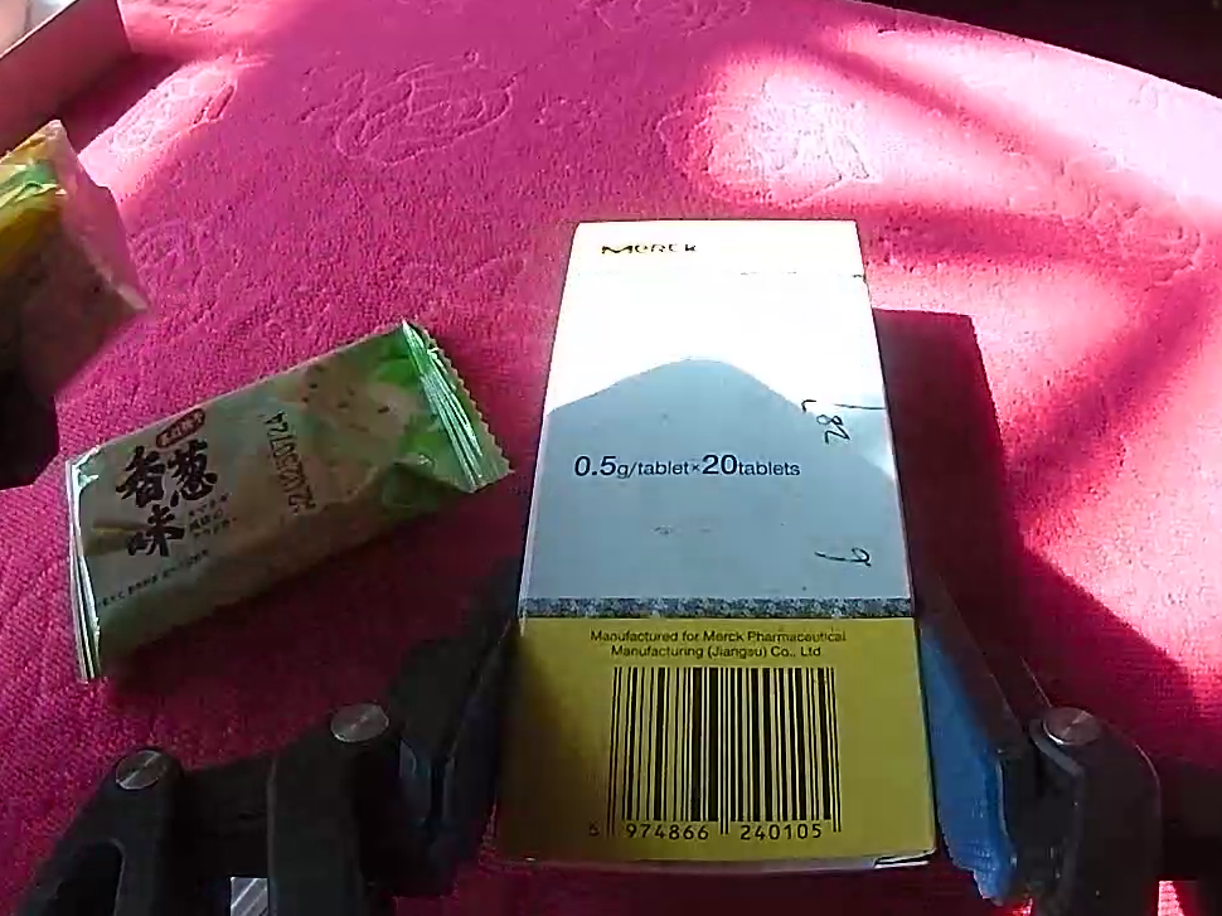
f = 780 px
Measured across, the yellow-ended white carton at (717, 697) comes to 5.3 cm.
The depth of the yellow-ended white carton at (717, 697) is 9.2 cm.
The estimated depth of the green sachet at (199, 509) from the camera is 11.5 cm.
